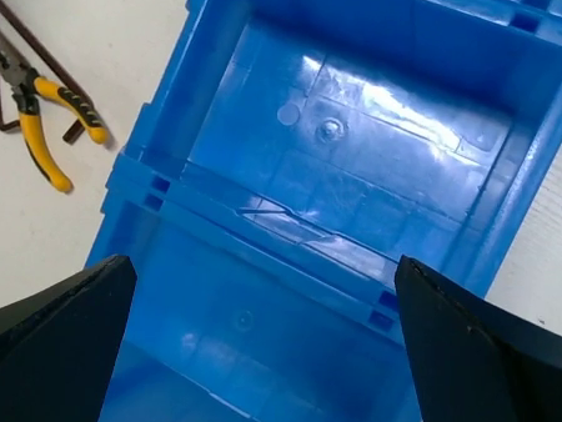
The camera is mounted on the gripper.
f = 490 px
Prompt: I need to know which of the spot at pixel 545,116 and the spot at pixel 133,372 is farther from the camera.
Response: spot at pixel 133,372

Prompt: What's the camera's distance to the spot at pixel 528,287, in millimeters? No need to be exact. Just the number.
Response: 314

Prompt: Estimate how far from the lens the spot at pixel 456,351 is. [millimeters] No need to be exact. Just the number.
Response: 101

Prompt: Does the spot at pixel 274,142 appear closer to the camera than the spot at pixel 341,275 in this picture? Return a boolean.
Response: False

